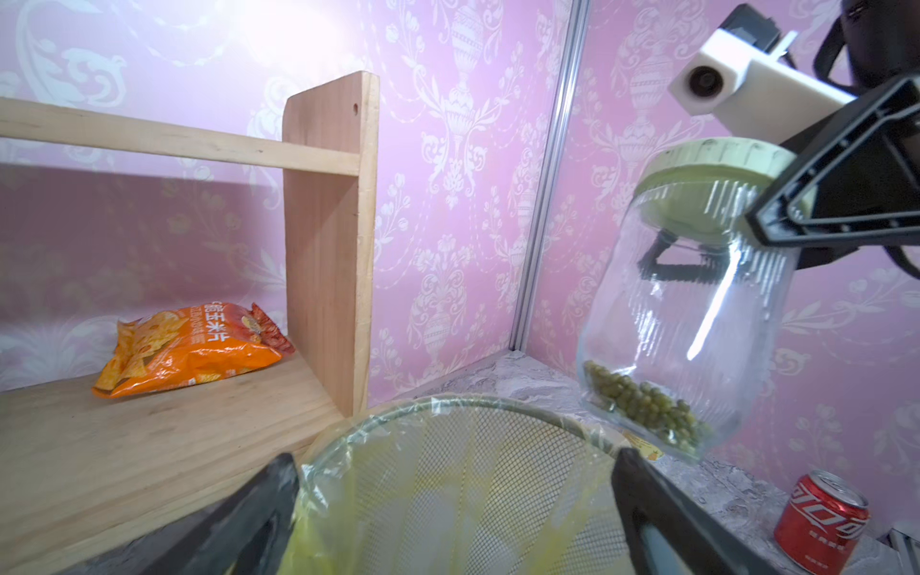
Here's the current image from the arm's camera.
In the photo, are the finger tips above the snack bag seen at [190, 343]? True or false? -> false
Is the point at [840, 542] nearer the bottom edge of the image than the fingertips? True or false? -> true
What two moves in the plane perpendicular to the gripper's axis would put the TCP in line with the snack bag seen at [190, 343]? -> left 0.247 meters; down 0.095 meters
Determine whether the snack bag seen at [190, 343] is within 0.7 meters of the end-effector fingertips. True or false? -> true
